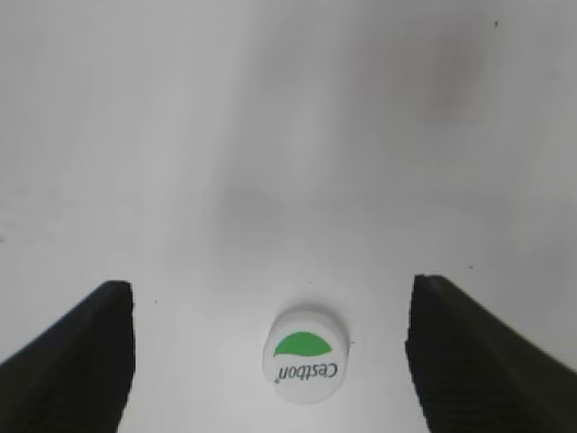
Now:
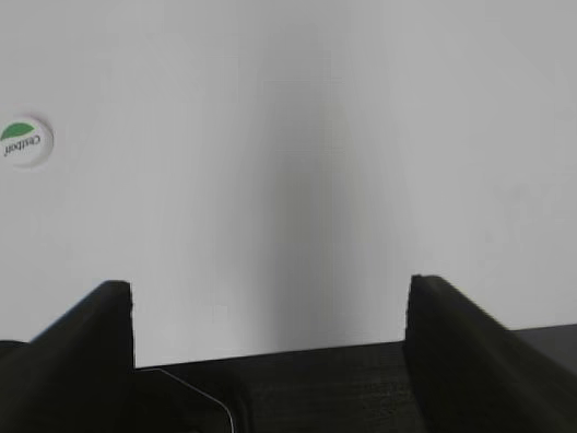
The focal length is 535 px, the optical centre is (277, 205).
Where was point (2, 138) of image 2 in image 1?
[275, 353]
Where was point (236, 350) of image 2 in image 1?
out of view
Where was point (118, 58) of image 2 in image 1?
[487, 244]
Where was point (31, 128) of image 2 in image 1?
[325, 346]
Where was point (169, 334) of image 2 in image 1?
out of view
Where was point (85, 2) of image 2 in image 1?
[452, 130]
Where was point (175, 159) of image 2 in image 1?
out of view
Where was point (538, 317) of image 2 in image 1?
out of view
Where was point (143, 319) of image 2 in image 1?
out of view
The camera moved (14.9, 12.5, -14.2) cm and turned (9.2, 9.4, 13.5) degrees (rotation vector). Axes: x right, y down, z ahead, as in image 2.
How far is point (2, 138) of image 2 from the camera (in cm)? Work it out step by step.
Same point in image 1: (275, 353)
Lens distortion: small
Corrected for the turn = (275, 353) rotated by (-9.2, -9.4, -13.5) degrees = (232, 459)
Parallax in y = 459 - 138 = 321 px
Pixels from centre = 459 - 205 = 254 px
Depth = (focal length × move down - pixels from centre × move ahead) / parallax = (535 × 12.5 - 254 × (-14.2)) / 321 = (6687.5 - (-3606.8)) / 321 = 10294.3 / 321 = 32.1 cm
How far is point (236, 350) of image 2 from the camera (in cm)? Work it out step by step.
Same point in image 1: out of view, so can't triangulate
Depth by eye ≈ 32.3 cm
